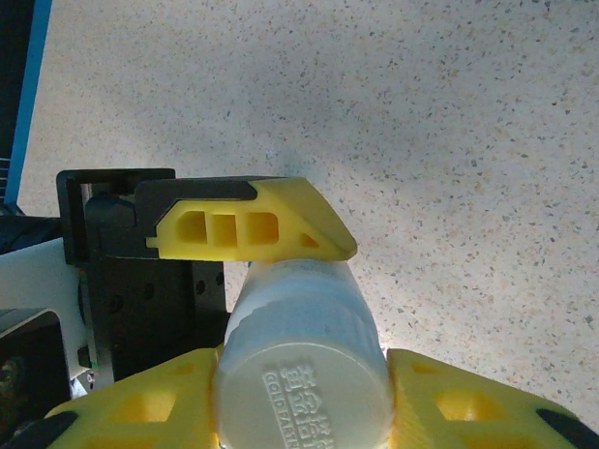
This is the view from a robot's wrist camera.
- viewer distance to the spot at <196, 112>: 15.1in
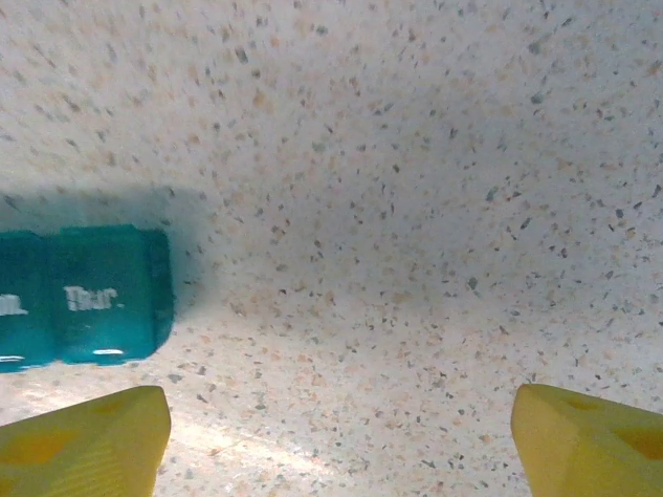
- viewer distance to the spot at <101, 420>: 2.9in
